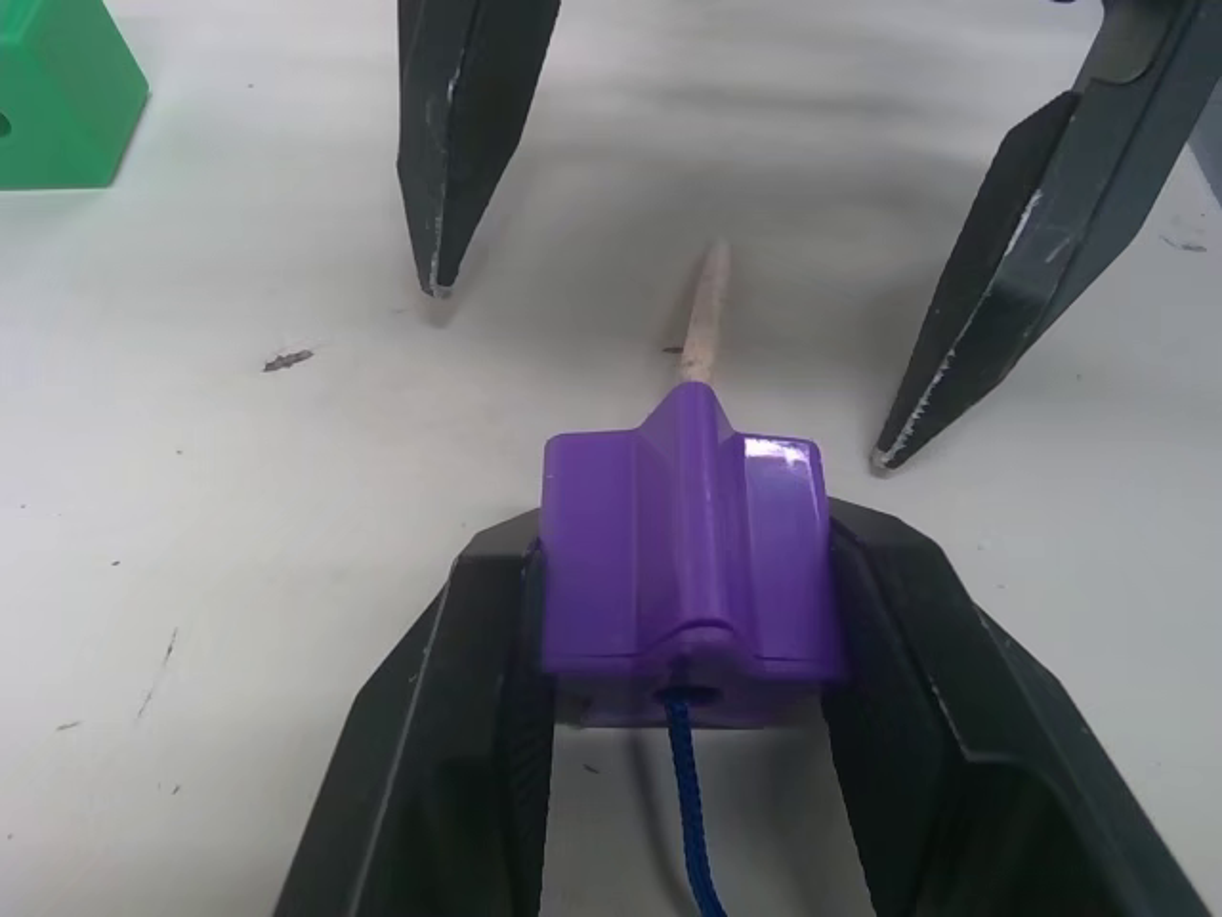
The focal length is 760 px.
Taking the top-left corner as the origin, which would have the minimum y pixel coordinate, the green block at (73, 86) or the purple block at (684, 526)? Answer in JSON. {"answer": "the green block"}
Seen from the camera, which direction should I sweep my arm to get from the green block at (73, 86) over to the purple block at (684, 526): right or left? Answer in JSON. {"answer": "right"}
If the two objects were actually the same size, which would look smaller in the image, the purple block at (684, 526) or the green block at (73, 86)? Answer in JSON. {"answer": "the green block"}
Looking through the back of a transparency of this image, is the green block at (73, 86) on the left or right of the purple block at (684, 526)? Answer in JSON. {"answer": "right"}
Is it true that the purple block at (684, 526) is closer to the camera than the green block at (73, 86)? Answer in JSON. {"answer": "yes"}
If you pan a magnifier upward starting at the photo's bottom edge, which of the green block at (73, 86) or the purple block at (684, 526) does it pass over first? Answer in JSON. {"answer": "the purple block"}
